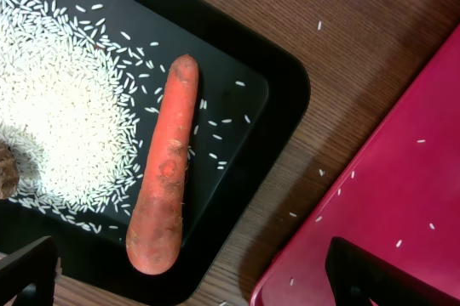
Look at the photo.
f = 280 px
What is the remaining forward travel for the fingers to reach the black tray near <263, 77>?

I'd say 0.126 meters.

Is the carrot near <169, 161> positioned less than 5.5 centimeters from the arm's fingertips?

No.

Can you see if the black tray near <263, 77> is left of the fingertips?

No.

